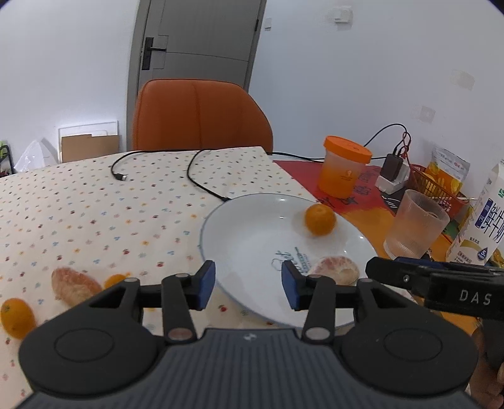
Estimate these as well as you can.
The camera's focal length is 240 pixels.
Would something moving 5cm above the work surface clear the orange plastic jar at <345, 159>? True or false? false
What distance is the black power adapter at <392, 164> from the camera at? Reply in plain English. Measured from the camera, the black power adapter at <392, 164> is 52.1cm away.
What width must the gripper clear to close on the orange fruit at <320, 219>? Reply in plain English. To fit around the orange fruit at <320, 219>, the fingers should spread 4.3cm.
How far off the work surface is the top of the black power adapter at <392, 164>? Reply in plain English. Measured up from the work surface, the highest point of the black power adapter at <392, 164> is at 9.3cm.
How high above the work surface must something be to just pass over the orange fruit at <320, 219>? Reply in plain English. Measured up from the work surface, the highest point of the orange fruit at <320, 219> is at 5.1cm.
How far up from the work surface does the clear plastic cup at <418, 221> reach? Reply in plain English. As it sits, the clear plastic cup at <418, 221> is 9.7cm tall.
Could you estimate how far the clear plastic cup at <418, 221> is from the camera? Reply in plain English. The estimated depth of the clear plastic cup at <418, 221> from the camera is 26.4cm.
